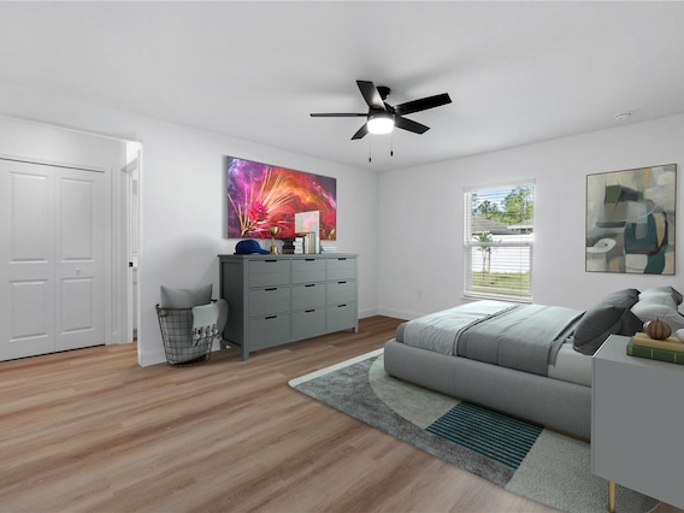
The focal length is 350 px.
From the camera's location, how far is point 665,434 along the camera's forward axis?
4.48 feet

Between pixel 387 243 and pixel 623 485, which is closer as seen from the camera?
pixel 623 485

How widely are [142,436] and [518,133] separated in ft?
14.8

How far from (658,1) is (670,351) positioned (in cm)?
186

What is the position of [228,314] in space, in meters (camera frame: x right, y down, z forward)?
(-1.26, 0.65, 3.91)

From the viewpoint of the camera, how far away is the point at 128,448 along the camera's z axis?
2094 millimetres

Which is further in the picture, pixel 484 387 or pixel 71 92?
pixel 71 92

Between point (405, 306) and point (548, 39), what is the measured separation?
4265mm

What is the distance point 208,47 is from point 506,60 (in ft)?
6.80

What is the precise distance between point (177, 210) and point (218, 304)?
44.1 inches

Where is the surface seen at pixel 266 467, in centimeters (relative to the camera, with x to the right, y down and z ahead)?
(-40, 114, 189)

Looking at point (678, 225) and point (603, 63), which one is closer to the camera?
point (603, 63)

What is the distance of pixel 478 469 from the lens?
1.82m

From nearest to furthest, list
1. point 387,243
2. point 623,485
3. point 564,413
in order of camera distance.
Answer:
point 623,485
point 564,413
point 387,243

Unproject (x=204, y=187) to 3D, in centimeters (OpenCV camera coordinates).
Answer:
(-157, -79, 403)

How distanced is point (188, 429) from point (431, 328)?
1929mm

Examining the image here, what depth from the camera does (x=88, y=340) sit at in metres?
4.23

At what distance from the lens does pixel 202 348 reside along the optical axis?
3598 millimetres

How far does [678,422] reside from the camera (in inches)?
52.6

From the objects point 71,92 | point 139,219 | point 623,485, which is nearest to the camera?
point 623,485

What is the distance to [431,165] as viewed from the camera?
17.7 ft

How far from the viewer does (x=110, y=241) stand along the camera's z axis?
14.4 ft

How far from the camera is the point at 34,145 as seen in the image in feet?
12.7
